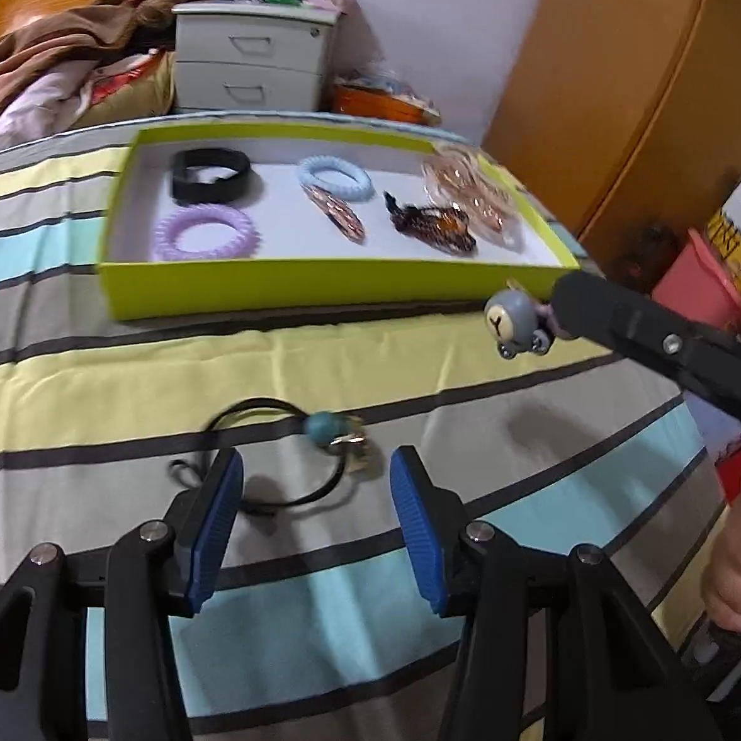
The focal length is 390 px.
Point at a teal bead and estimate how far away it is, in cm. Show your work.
Location: (322, 427)
Endpoints: (308, 437), (342, 415)
Size in the image = √((342 - 308)² + (437 - 415)²) = 40 px
Actual size ≈ 1.5 cm
Distance from the camera = focal length · actual size / size in the image = 390 · 1.5 / 40 = 14.6 cm
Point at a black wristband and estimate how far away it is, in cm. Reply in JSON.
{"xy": [186, 189], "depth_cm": 20.0}
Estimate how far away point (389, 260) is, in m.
0.164
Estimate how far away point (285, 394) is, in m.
0.155
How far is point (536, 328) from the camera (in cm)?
10.1
